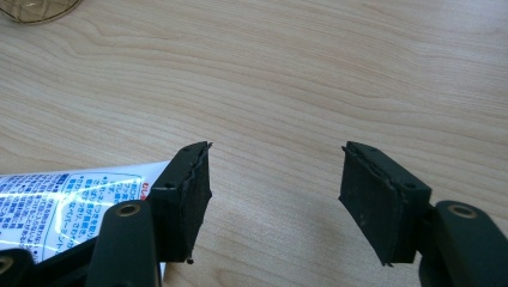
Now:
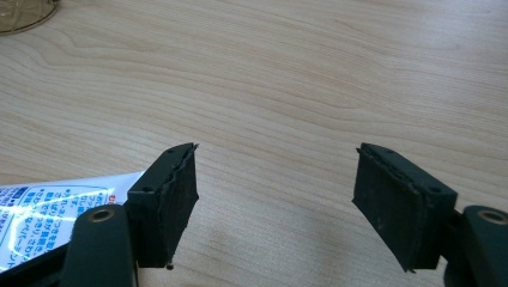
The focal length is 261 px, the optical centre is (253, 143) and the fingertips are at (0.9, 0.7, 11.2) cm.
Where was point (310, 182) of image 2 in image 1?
[337, 172]
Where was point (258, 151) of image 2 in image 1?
[285, 141]
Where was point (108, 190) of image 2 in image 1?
[141, 178]
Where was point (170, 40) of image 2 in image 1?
[194, 27]
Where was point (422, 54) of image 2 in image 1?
[457, 39]
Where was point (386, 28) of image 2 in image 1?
[418, 11]
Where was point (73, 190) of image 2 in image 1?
[110, 178]
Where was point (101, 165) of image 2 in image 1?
[132, 153]
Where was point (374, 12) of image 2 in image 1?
out of view
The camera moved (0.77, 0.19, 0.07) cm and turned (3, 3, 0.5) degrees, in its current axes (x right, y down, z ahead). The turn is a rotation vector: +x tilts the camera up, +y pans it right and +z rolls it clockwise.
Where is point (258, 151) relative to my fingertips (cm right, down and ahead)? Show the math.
Match in image 1: (285, 141)
Lens distortion: small
Without the rotation = (285, 141) rotated by (-3, -3, -0.5) degrees = (271, 154)
Disparity in x = 271 − 258 = 13 px
Pixels from centre = 271 − 253 = 18 px
Depth = (focal length × move right − pixels from centre × move ahead) ÷ disparity = (261 × 0.77 − 18 × 0.07) ÷ 13 = (200.97 − 1.26) ÷ 13 = 199.71 ÷ 13 = 15.4 cm
Right of the camera = (x − centre x) × depth ÷ focal length = (258 − 253) × 15.4 ÷ 261 = 0.3 cm
Down from the camera = (y − centre y) × depth ÷ focal length = (151 − 143) × 15.4 ÷ 261 = 0.5 cm
From the fingertips = (right, down, depth) − fingertips = (0.3, 0.5, 15.4) − (0.9, 0.7, 11.2) = (-0.6, -0.2, 4.2) cm
Between the fingers? no
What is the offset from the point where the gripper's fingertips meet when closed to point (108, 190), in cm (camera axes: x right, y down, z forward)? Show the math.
Match in image 1: (141, 178)
Lens distortion: small
Without the rotation = (141, 178) rotated by (-3, -3, -0.5) degrees = (124, 194)
Disparity in x = 124 − 108 = 16 px
Pixels from centre = 124 − 253 = -129 px
Depth = (focal length × move right − pixels from centre × move ahead) ÷ disparity = (261 × 0.77 − (-129) × 0.07) ÷ 16 = (200.97 − (-9.03)) ÷ 16 = 210 ÷ 16 = 13.1 cm
Right of the camera = (x − centre x) × depth ÷ focal length = (108 − 253) × 13.1 ÷ 261 = -7.3 cm
Down from the camera = (y − centre y) × depth ÷ focal length = (190 − 143) × 13.1 ÷ 261 = 2.4 cm
From the fingertips = (right, down, depth) − fingertips = (-7.3, 2.4, 13.1) − (0.9, 0.7, 11.2) = (-8.2, 1.7, 1.9) cm
Between the fingers? no
